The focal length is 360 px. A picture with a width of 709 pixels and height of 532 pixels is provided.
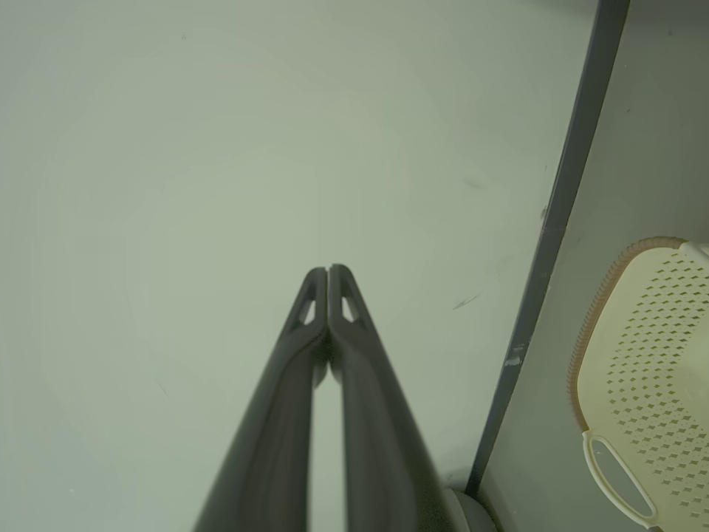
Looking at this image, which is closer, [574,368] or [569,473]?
[574,368]

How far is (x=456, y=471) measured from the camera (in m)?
1.21

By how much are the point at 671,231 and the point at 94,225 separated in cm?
81.3

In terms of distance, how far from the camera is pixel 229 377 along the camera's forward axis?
75.0 centimetres

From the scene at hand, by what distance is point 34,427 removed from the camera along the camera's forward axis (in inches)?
27.55

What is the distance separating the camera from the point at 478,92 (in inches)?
21.17

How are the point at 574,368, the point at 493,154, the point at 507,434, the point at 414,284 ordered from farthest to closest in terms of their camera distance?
the point at 507,434 → the point at 414,284 → the point at 493,154 → the point at 574,368

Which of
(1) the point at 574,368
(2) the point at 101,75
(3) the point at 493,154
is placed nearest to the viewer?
(2) the point at 101,75

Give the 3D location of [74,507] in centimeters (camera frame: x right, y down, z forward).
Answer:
(-76.9, 67.3, 89.8)

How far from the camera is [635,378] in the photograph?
1.667ft

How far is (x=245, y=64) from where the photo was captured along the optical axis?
45.0 centimetres

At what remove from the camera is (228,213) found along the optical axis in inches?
21.93

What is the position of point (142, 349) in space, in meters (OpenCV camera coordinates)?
(-0.406, 0.162, 0.657)

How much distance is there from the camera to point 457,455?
1145 millimetres

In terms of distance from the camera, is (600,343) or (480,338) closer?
(600,343)

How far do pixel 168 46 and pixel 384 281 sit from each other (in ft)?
1.65

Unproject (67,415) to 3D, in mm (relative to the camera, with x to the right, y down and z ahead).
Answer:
(-613, 324, 706)

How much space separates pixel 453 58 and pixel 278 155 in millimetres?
272

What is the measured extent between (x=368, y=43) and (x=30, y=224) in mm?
551

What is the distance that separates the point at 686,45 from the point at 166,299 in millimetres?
814

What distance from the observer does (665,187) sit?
1.686 feet

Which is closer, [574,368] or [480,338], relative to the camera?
[574,368]

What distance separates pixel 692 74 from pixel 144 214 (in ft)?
2.43
